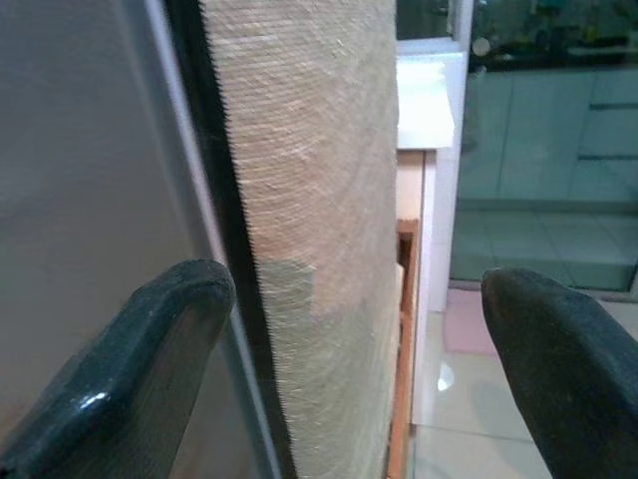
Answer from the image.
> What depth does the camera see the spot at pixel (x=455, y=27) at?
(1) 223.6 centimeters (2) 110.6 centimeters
(2) 110.6 centimeters
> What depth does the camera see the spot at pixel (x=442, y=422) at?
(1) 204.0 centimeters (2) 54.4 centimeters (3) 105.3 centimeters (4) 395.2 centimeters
(3) 105.3 centimeters
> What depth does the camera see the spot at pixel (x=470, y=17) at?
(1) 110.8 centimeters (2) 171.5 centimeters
(1) 110.8 centimeters
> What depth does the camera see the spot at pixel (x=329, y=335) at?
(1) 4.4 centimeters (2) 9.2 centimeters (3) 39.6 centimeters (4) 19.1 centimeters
(4) 19.1 centimeters
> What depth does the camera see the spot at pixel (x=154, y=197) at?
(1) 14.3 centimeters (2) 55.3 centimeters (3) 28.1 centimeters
(1) 14.3 centimeters
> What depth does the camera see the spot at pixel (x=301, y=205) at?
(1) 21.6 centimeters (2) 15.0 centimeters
(2) 15.0 centimeters
